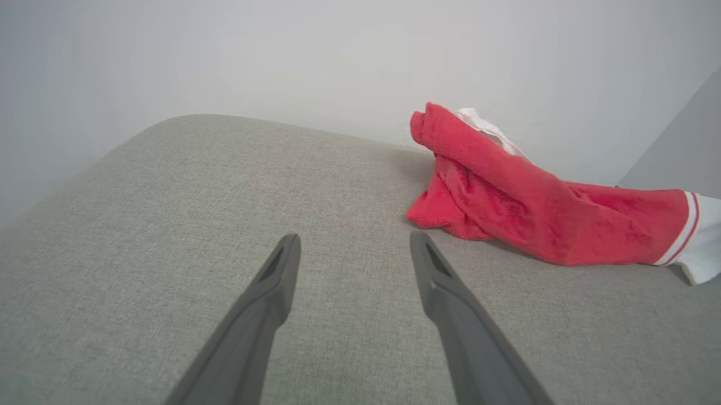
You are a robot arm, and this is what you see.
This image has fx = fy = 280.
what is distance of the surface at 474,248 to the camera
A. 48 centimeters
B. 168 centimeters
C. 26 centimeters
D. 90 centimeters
C
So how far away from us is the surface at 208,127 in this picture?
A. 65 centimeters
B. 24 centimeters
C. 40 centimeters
C
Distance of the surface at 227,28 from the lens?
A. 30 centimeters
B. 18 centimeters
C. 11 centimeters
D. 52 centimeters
D
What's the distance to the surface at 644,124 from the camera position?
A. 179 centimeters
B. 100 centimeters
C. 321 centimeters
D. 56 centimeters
D
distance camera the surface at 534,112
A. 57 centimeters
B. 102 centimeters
A
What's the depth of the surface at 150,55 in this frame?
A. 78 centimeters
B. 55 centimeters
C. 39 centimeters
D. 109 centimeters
B
